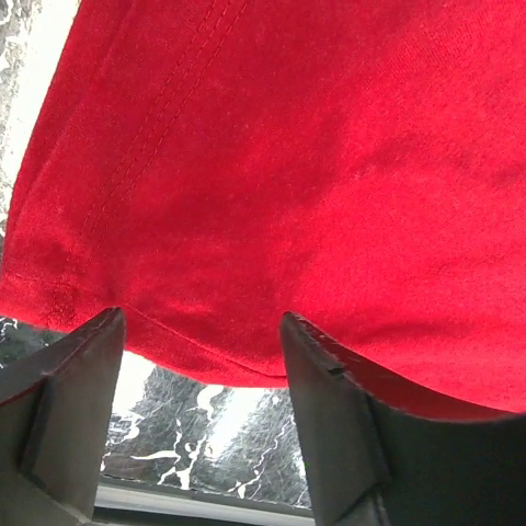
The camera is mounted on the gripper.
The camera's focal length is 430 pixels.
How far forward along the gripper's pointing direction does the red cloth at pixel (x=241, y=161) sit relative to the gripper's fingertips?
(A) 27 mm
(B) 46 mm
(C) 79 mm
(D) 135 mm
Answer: A
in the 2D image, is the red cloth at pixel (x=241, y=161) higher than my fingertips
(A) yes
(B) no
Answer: A
